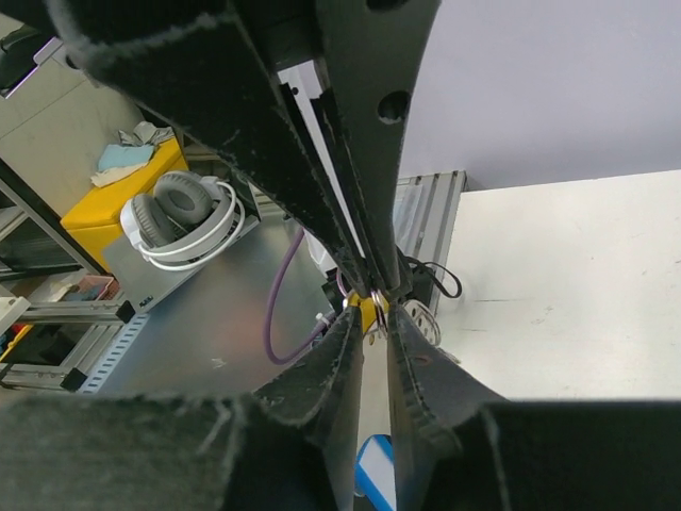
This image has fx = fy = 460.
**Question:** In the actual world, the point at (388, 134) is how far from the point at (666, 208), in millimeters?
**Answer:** ~545 mm.

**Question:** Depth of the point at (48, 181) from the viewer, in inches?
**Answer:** ~94.6 in.

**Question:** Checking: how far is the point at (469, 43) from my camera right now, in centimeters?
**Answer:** ~57.3 cm.

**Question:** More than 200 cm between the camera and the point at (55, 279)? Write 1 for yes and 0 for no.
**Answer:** 1

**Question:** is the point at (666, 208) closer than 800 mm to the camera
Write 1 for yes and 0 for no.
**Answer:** 1

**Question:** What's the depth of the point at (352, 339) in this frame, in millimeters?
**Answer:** ~116 mm.

